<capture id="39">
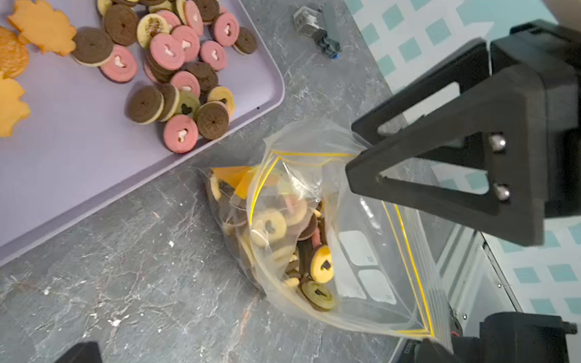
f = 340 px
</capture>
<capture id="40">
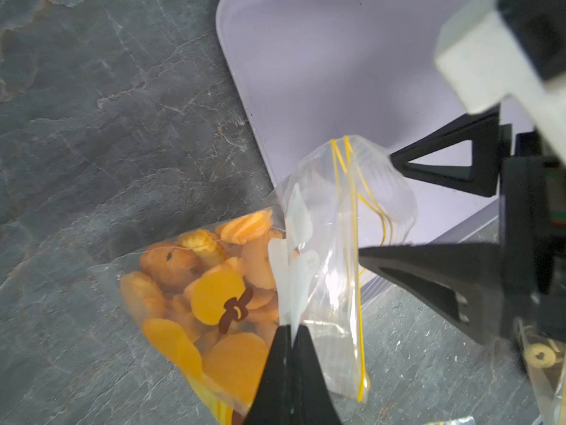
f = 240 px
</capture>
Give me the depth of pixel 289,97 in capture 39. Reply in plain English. From the lens, pixel 289,97 in capture 39 is about 41.8 cm away.
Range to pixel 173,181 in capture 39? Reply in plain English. The z-distance from the camera to pixel 173,181 in capture 39 is 28.2 cm.
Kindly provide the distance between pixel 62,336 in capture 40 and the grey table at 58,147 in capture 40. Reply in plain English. A straight line from pixel 62,336 in capture 40 to the grey table at 58,147 in capture 40 would be 12.0 cm long.
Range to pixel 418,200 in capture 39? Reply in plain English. From where the picture was taken, pixel 418,200 in capture 39 is about 17.7 cm away.
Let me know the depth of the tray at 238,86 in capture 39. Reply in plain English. From where the picture was taken, the tray at 238,86 in capture 39 is about 35.9 cm away.
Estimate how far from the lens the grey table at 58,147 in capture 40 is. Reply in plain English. The camera depth at the grey table at 58,147 in capture 40 is 16.2 cm.
